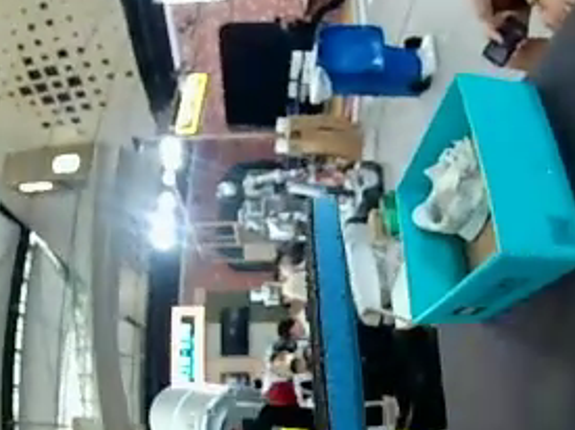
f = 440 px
**Question:** The point at [571, 387] and the point at [421, 224]: which one is nearer to the camera?
**Answer:** point at [571, 387]

**Question:** In this image, which is closer: the point at [364, 134] or the point at [145, 351]?
**Answer:** point at [364, 134]

**Question:** In this picture, how far from the camera is the point at [103, 220]? Use cm.
**Answer:** 691

**Question:** What's the distance to the point at [32, 282] from the camera position? Use cm.
**Answer:** 613

**Question:** Guess how far the point at [375, 99] is from the lens. Use cm.
**Answer:** 483

**Question:** How far is the point at [103, 220] away from the point at [364, 134]? Use cm.
**Answer:** 439

